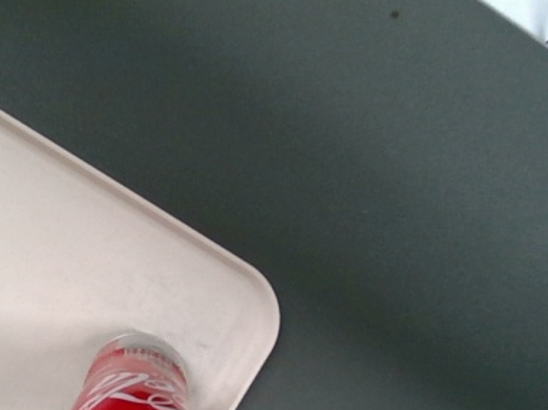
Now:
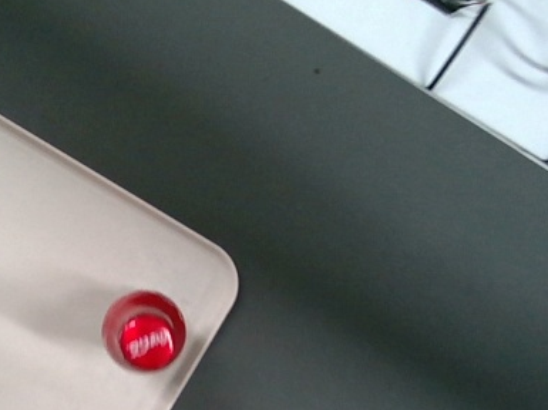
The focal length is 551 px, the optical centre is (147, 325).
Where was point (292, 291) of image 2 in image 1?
[353, 329]
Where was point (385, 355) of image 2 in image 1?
out of view
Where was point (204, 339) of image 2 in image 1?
[228, 402]
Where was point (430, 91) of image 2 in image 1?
out of view
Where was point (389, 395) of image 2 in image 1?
out of view
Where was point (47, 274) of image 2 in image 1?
[4, 304]
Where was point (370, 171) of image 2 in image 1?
[465, 161]
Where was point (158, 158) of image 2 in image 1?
[167, 137]
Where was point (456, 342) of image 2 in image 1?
out of view
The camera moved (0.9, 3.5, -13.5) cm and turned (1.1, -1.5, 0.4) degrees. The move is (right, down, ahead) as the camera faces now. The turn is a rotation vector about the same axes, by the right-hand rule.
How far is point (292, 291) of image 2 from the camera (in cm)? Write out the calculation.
In image 1: (353, 329)
Lens distortion: small
Without the rotation = (353, 329) rotated by (-1.1, 1.5, -0.4) degrees = (370, 338)
Disparity in x = 370 − 292 = 78 px
Pixels from centre = 370 − 147 = 223 px
Depth = (focal length × move right − pixels from centre × move ahead) ÷ disparity = (551 × 0.9 − 223 × (-13.5)) ÷ 78 = (495.9 − (-3010.5)) ÷ 78 = 3506.4 ÷ 78 = 45.0 cm
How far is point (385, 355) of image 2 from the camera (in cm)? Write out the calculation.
In image 1: out of view, so can't triangulate
Depth by eye ≈ 45.6 cm
